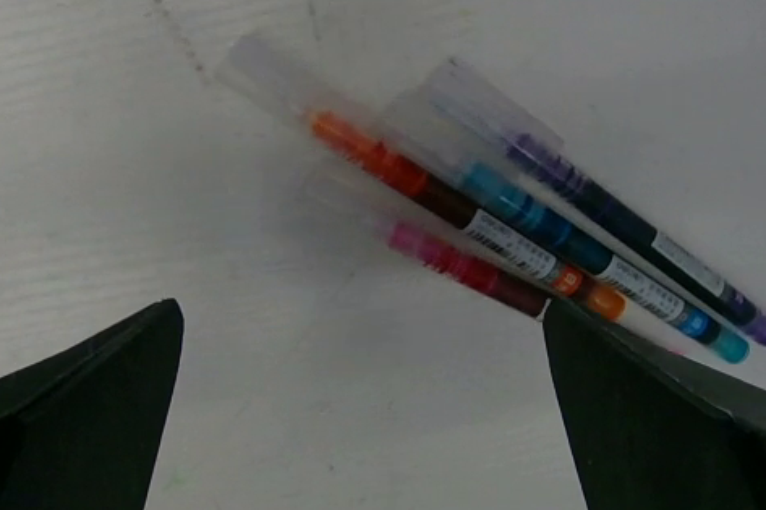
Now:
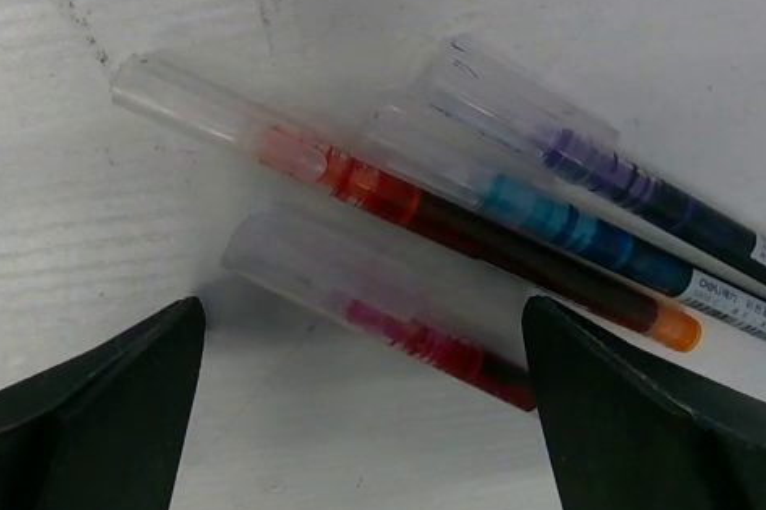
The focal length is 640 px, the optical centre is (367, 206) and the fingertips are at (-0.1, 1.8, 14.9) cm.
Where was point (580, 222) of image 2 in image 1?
[533, 207]
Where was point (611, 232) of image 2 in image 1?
[555, 218]
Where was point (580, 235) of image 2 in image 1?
[533, 217]
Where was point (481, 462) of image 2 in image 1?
[487, 387]
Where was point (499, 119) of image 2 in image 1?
[477, 118]
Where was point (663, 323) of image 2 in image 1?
[596, 295]
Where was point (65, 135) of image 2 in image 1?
[167, 125]
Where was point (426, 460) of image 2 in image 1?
[444, 385]
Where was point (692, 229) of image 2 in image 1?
[610, 218]
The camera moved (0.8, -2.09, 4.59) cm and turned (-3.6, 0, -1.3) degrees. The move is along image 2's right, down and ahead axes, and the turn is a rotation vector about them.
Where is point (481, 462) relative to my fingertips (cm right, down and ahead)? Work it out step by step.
In image 1: (487, 387)
Lens distortion: small
With the camera's turn undone = (487, 387) rotated by (3.6, 0, 1.3) degrees = (481, 347)
Shift in y = 347 - 462 = -115 px
Pixels from centre = 347 - 206 = 141 px
Depth = (focal length * move down - pixels from centre * move ahead) / shift = (640 * (-2.09) - 141 * 4.59) / (-115) = (-1337.6 - 647.19) / (-115) = -1984.79 / (-115) = 17.3 cm
Right of the camera = (x - centre x) * depth / focal length = (481 - 367) * 17.3 / 640 = 3.1 cm
Down from the camera = (y - centre y) * depth / focal length = (462 - 206) * 17.3 / 640 = 6.9 cm
Offset = (right, down, depth) - fingertips = (3.1, 6.9, 17.3) - (-0.1, 1.8, 14.9) = (3.2, 5.1, 2.4) cm
Between the fingers? no
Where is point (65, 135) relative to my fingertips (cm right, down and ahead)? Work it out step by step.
In image 1: (167, 125)
Lens distortion: small
With the camera's turn undone = (167, 125) rotated by (3.6, 0, 1.3) degrees = (167, 79)
Shift in x = 167 - 65 = 102 px
Pixels from centre = 167 - 367 = -200 px
Depth = (focal length * move right - pixels from centre * move ahead) / shift = (640 * 0.8 - (-200) * 4.59) / 102 = (512 - (-918)) / 102 = 1430 / 102 = 14.0 cm
Right of the camera = (x - centre x) * depth / focal length = (65 - 367) * 14.0 / 640 = -6.6 cm
Down from the camera = (y - centre y) * depth / focal length = (135 - 206) * 14.0 / 640 = -1.6 cm
Offset = (right, down, depth) - fingertips = (-6.6, -1.6, 14.0) - (-0.1, 1.8, 14.9) = (-6.5, -3.4, -0.9) cm
Between the fingers? no
